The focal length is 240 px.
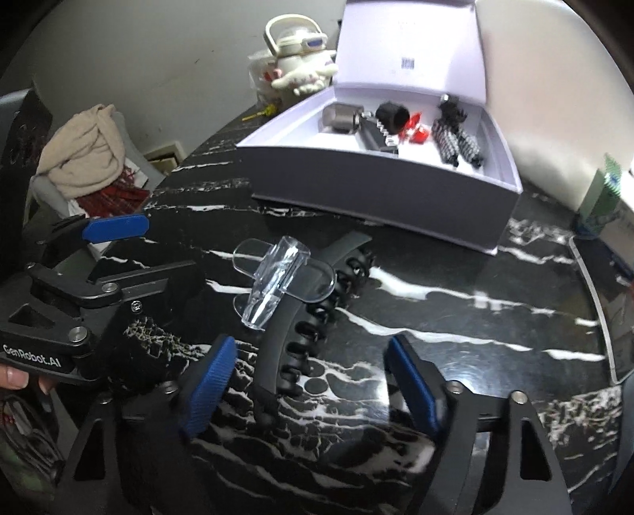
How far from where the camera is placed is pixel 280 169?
7.36 inches

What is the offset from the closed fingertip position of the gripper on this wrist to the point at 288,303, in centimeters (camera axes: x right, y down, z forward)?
(-1.5, -1.8, 0.5)

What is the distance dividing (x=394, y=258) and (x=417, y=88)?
0.262m

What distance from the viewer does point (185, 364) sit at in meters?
0.138

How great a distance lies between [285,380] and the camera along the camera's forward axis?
0.371 feet

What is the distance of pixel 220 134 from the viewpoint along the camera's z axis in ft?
1.294

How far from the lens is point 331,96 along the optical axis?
293 mm

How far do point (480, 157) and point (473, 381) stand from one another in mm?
226

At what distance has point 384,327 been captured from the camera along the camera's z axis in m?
0.134

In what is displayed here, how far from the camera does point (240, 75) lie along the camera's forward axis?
511 mm

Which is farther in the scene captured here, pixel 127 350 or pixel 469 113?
pixel 469 113

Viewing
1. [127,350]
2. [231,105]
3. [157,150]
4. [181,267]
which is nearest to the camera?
[181,267]

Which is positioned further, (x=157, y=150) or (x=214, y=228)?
(x=157, y=150)

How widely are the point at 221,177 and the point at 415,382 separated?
295mm

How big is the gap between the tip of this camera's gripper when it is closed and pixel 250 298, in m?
0.045

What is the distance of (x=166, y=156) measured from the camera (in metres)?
0.818

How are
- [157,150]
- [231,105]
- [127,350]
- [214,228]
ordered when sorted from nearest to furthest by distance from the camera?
[127,350] < [214,228] < [231,105] < [157,150]

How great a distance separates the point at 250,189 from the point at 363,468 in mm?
257

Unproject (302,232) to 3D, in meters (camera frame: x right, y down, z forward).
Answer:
(-0.008, -0.030, 0.190)

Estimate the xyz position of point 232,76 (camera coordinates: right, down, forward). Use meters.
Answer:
(-0.232, -0.565, 0.517)

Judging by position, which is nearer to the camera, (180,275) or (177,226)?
(180,275)

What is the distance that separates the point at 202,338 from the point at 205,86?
31.11 inches

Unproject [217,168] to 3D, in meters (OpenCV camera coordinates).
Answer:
(-0.129, -0.139, 0.295)

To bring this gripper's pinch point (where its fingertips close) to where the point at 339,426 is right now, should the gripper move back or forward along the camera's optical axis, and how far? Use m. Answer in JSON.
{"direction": "back", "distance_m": 0.023}

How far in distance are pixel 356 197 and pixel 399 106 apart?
0.568ft

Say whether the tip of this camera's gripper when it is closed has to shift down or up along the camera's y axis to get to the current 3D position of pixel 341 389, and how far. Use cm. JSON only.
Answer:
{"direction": "down", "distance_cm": 2.6}

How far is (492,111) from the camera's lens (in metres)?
0.199
